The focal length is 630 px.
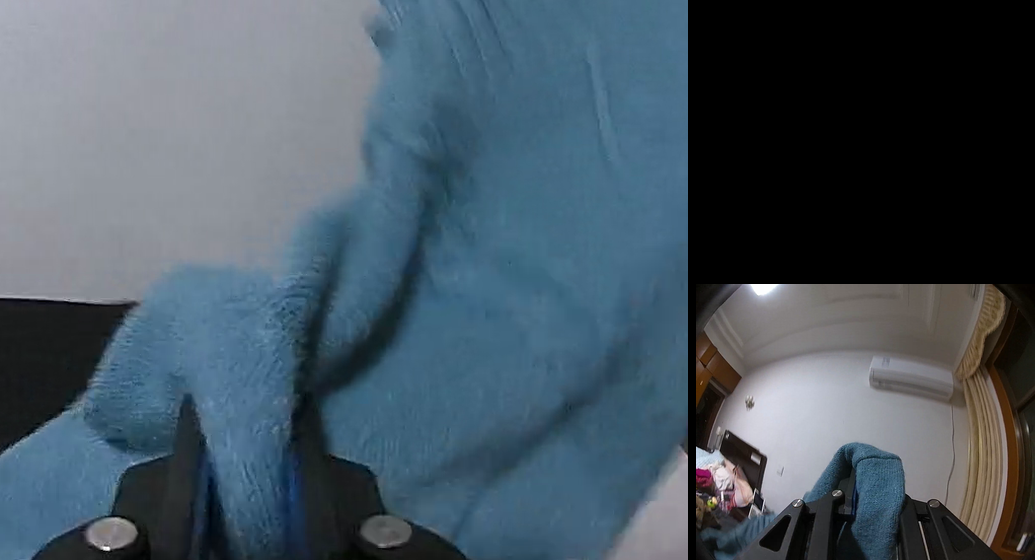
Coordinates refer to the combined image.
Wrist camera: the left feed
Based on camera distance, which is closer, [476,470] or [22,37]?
[476,470]

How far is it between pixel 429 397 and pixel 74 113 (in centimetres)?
100.0

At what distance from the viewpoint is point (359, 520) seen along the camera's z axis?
78 millimetres

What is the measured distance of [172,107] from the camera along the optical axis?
1013mm

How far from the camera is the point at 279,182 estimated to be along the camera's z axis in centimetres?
115.1

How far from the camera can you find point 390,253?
13.8cm

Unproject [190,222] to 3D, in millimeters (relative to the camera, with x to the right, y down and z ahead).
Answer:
(-283, -105, 1127)

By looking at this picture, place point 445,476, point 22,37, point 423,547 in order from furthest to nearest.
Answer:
point 22,37, point 445,476, point 423,547

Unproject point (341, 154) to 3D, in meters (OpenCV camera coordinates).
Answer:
(-0.003, -0.234, 1.167)

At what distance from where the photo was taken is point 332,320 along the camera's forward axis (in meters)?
0.12

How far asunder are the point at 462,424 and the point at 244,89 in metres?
1.01

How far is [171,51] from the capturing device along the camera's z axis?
96.7cm

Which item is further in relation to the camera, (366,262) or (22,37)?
(22,37)

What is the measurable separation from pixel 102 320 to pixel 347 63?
0.67 meters

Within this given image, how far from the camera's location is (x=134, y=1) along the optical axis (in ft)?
2.97

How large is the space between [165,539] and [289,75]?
106.4 cm

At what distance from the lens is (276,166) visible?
113.5 centimetres
